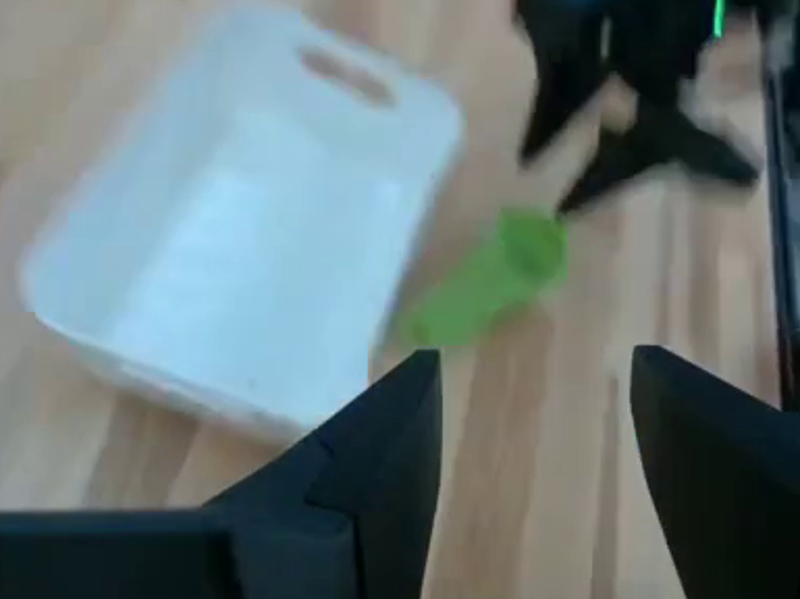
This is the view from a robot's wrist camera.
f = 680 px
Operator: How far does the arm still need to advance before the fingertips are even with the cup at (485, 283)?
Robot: 274 mm
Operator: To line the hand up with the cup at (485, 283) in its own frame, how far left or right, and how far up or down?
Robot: 4 mm to the left / 94 mm down
